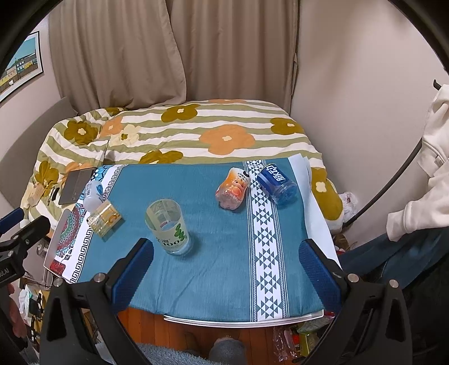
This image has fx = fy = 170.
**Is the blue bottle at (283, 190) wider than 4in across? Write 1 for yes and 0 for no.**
0

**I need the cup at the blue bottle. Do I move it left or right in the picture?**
right

